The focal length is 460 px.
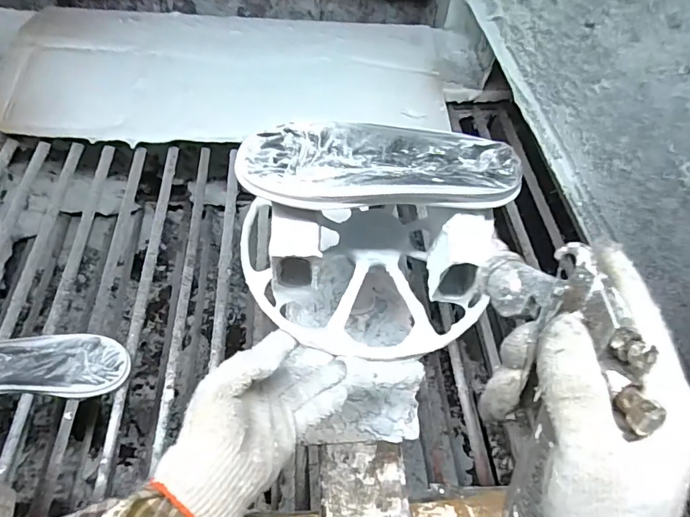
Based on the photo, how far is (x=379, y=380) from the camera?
60.3cm

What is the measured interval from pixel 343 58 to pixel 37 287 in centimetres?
96.1

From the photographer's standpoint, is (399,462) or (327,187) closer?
(327,187)

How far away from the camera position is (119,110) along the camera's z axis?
1035 mm

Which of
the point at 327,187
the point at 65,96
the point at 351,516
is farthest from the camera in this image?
the point at 65,96

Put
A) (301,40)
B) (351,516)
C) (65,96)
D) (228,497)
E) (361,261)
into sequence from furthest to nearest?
(301,40)
(65,96)
(351,516)
(361,261)
(228,497)

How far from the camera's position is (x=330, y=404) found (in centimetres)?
41.9

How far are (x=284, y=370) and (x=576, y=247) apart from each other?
0.929 feet

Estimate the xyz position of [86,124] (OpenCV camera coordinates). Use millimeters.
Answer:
(-550, -285, 999)

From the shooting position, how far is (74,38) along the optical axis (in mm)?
1095

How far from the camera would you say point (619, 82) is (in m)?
0.650

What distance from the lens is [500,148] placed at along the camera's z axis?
1.384 ft

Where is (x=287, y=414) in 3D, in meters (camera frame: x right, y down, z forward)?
(-0.051, 0.138, 0.406)

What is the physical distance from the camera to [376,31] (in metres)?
1.179

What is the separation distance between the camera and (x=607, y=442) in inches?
7.61

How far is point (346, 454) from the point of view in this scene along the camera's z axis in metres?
0.587

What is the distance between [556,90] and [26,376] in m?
0.970

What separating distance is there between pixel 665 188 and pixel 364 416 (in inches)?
19.17

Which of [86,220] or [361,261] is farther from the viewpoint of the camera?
[86,220]

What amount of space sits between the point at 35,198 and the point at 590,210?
1.284m

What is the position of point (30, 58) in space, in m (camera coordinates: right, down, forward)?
(-0.692, -0.441, 1.037)

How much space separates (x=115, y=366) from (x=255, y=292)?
1.163 ft

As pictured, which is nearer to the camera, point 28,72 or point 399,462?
point 399,462
